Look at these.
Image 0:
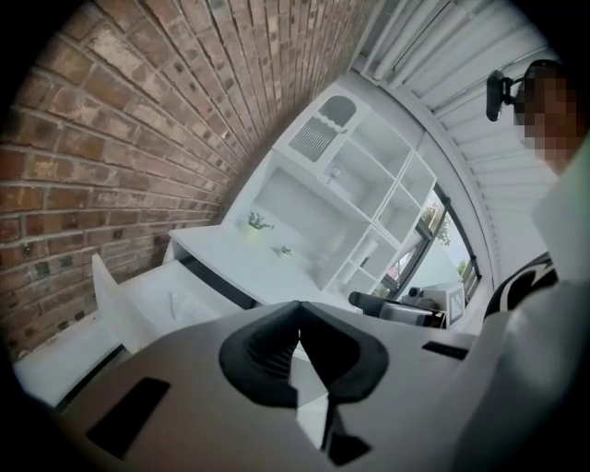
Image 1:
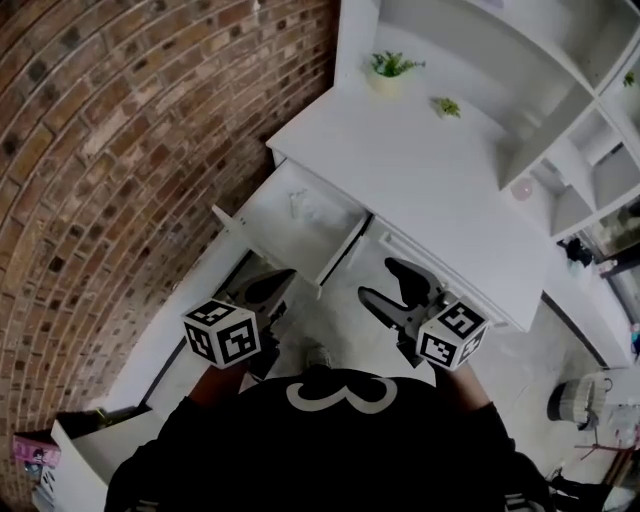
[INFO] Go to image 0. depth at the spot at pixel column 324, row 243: 102.4 cm
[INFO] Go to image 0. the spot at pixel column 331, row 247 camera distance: 102.9 cm
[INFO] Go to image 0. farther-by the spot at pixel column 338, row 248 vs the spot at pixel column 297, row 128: 33.8 cm
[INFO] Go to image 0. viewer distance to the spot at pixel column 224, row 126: 42.8 cm
